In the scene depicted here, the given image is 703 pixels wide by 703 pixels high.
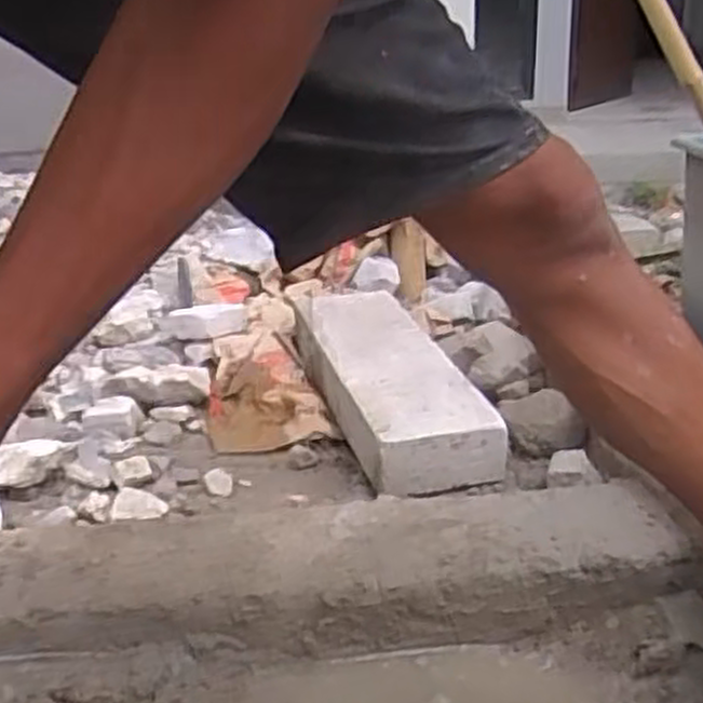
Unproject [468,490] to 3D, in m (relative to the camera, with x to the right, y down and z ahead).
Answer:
(0.171, 0.204, 1.248)

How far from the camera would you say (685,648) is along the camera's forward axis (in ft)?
3.07

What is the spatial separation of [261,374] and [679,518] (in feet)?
2.73

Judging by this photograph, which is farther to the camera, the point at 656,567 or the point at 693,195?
the point at 693,195

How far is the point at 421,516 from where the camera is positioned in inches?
44.44

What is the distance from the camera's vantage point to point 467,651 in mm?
1008

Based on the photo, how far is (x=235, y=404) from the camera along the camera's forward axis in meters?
1.56

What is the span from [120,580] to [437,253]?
1303mm

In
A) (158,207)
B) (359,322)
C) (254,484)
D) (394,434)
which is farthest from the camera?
(359,322)

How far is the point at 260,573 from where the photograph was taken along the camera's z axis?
1026 millimetres

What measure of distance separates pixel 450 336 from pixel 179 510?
613mm

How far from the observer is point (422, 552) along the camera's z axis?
1043 millimetres

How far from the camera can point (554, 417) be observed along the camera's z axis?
4.475 feet

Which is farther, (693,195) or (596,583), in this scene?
(693,195)

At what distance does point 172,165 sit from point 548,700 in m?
0.81

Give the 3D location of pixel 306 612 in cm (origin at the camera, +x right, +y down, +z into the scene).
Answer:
(-5.2, 30.3, 98.8)

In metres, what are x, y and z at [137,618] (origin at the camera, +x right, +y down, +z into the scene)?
(-0.244, 0.305, 0.986)

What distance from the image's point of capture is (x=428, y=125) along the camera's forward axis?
0.52 m

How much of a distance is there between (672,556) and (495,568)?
0.21 m

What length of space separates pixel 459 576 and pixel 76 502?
620mm

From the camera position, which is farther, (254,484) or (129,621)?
(254,484)

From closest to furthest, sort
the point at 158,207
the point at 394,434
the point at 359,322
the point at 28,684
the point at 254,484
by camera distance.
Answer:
the point at 158,207
the point at 28,684
the point at 394,434
the point at 254,484
the point at 359,322

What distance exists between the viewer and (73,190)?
33.9 centimetres
